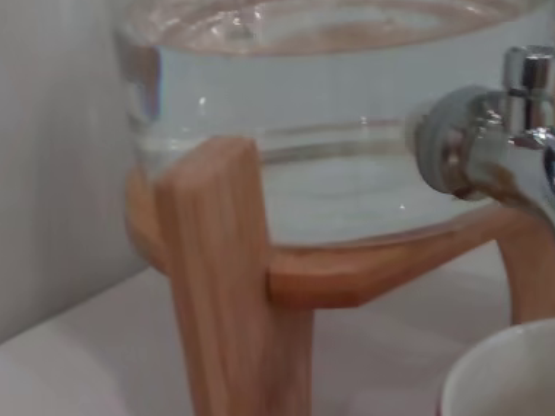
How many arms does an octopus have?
An octopus has eight arms.

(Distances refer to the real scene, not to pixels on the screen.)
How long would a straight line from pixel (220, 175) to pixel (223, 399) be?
66 mm

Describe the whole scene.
A clear container holding clear liquid sits in a wooden stand on a pale surface. A shiny metal tap sticks out of its right side, and part of a white-rimmed cup shows in the lower right corner. The wall behind is plain and light gray.

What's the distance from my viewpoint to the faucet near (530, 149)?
233 mm

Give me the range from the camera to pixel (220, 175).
233 mm

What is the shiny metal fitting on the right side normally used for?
It is a tap, normally used to let liquid out of a container and to shut it off.

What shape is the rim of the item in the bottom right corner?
The rim looks round, though only part of it is in view.

